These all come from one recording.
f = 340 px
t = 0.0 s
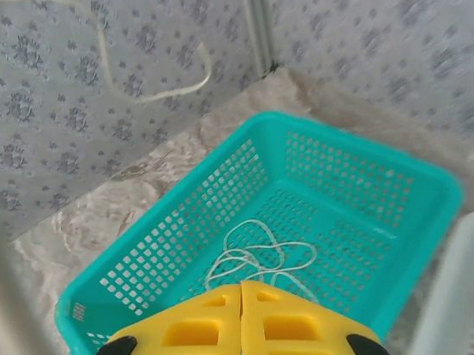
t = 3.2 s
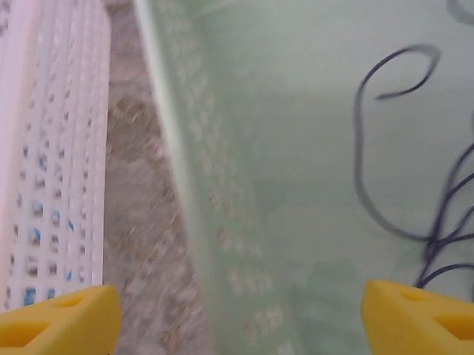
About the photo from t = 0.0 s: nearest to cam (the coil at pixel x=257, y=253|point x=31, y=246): The coil at pixel x=257, y=253
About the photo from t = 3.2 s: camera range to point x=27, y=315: 74 millimetres
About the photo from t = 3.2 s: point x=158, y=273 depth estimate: 180 millimetres
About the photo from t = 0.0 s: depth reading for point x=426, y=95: 497 millimetres
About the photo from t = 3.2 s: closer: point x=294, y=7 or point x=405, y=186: Point x=405, y=186
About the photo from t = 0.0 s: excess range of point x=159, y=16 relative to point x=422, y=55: 106 millimetres
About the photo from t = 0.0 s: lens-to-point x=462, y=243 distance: 281 millimetres
